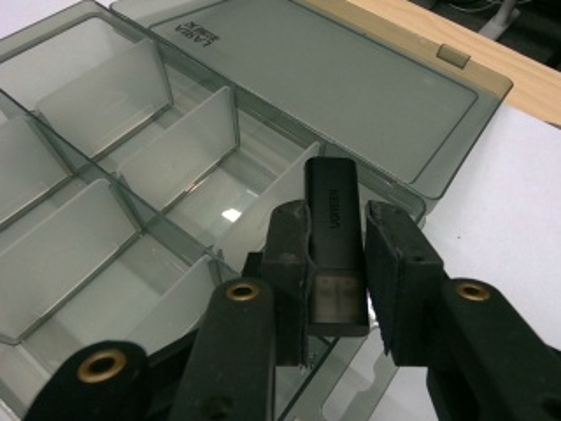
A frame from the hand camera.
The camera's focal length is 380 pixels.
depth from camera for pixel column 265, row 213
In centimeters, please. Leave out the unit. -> 14.1
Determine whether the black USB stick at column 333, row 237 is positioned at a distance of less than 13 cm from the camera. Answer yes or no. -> Yes.
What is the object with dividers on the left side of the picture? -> A clear plastic compartment box
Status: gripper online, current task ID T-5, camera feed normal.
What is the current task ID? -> T-5
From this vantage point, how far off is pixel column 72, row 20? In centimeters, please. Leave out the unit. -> 19.4
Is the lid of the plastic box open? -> Yes, it is.
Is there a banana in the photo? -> No, there is no banana in view.
